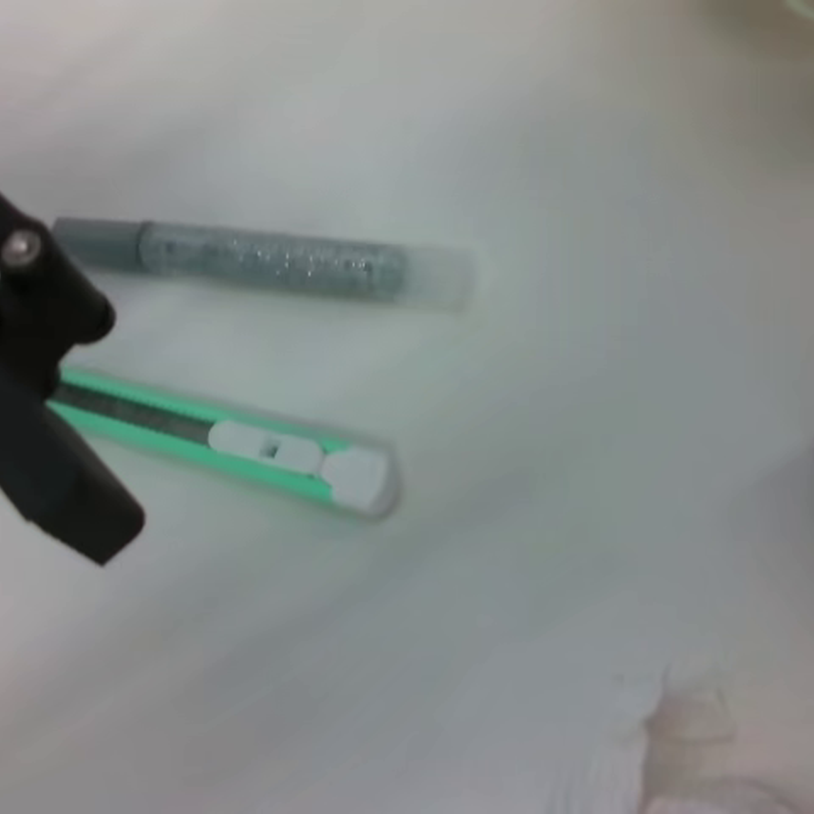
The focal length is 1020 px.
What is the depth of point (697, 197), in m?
0.265
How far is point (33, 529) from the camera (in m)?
0.279
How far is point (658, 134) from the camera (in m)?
0.276
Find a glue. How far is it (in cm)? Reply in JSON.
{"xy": [267, 260], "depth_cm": 28.9}
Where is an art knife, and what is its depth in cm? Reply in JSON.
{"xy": [241, 445], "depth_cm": 25.6}
